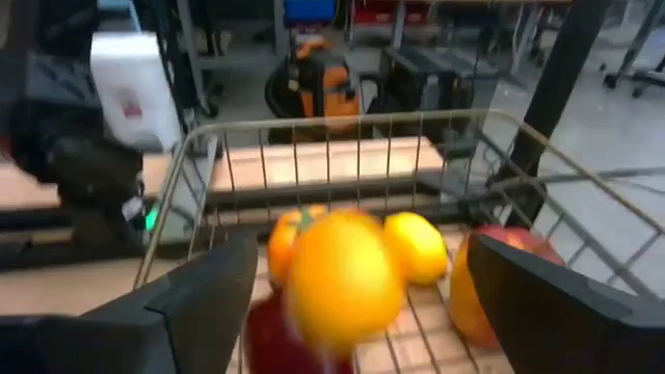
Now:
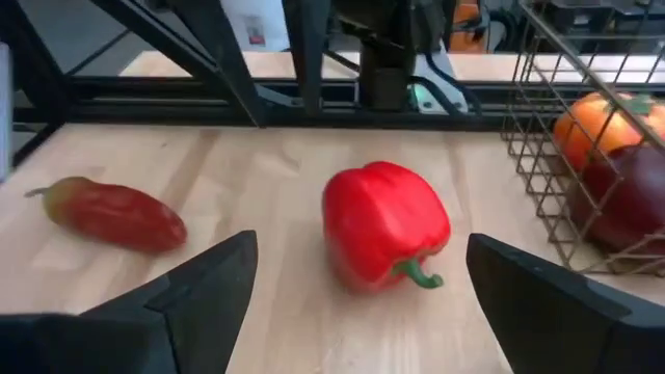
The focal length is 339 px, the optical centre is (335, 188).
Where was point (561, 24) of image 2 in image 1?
[417, 84]
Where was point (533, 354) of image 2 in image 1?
on the gripper
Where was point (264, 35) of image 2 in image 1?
[140, 107]
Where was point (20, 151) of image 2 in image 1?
out of view
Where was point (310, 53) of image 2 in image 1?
moved
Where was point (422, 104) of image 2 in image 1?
[149, 231]
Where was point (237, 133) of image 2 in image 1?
out of view
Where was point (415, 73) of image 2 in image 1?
[135, 199]
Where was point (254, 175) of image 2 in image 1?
out of view
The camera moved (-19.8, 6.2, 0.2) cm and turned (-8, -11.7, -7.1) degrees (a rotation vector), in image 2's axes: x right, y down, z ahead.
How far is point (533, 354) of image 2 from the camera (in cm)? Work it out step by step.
Same point in image 1: it moves with the camera, so can't triangulate
Estimated depth ≈ 7.7 cm
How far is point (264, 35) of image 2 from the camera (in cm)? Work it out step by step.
Same point in image 1: (140, 107)
Lens distortion: small
Without the rotation = (140, 107) rotated by (8, 11.7, 7.1) degrees = (230, 46)
Disparity in x = 230 - 264 = -34 px
Pixels from centre = 230 - 335 = -105 px
Depth = (focal length · move right - pixels from centre · move ahead) / disparity = (339 · (-19.8) - (-105) · 0.2) / (-34) = (-6712.2 - (-21)) / (-34) = -6691.2 / (-34) = 196.8 cm
